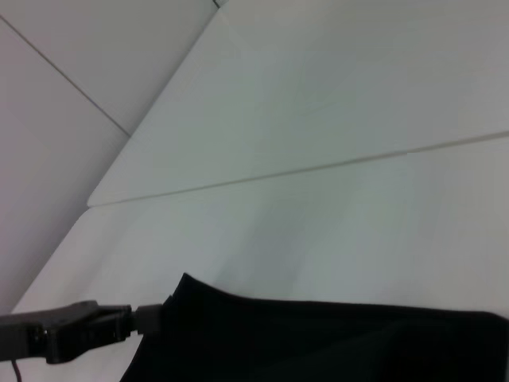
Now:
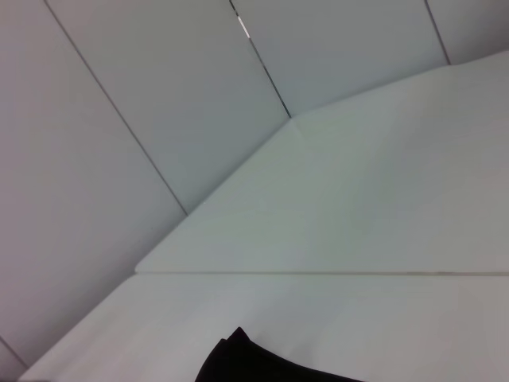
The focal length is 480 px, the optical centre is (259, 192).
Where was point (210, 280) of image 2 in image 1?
[163, 203]
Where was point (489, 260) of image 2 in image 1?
[433, 133]
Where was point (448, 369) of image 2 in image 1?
[401, 254]
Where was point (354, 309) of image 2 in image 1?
[306, 208]
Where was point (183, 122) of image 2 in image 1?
[99, 35]
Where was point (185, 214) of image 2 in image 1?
[128, 136]
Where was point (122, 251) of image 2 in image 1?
[70, 187]
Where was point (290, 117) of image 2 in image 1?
[218, 7]
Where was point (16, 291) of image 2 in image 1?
out of view
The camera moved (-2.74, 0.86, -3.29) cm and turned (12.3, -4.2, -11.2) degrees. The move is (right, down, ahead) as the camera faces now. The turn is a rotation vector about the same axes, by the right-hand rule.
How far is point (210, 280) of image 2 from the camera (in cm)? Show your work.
Same point in image 1: (163, 203)
Lens distortion: small
With the camera's turn undone = (163, 203) rotated by (-12.3, 4.2, 11.2) degrees = (187, 291)
Shift in x = 187 − 210 = -23 px
Pixels from centre = 187 − 259 = -72 px
Depth = (focal length × move right − pixels from centre × move ahead) ÷ shift = (480 × (-2.74) − (-72) × (-3.29)) ÷ (-23) = (-1315.2 − 236.88) ÷ (-23) = -1552.08 ÷ (-23) = 67.5 cm
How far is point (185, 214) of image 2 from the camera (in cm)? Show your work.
Same point in image 1: (128, 136)
Lens distortion: small
With the camera's turn undone = (128, 136) rotated by (-12.3, 4.2, 11.2) degrees = (169, 218)
Shift in x = 169 − 185 = -16 px
Pixels from centre = 169 − 259 = -90 px
Depth = (focal length × move right − pixels from centre × move ahead) ÷ shift = (480 × (-2.74) − (-90) × (-3.29)) ÷ (-16) = (-1315.2 − 296.1) ÷ (-16) = -1611.3 ÷ (-16) = 100.7 cm
